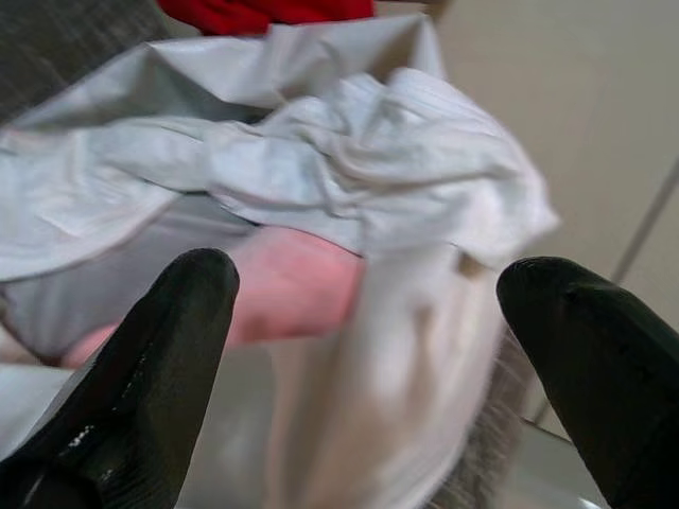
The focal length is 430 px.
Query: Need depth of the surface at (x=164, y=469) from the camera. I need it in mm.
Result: about 66 mm
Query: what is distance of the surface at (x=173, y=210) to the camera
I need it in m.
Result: about 0.301 m
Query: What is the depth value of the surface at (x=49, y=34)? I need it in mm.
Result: about 387 mm
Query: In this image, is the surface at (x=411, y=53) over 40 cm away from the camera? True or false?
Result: false
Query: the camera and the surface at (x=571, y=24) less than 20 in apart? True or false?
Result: true
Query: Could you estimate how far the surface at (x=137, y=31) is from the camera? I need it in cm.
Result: about 43.6 cm
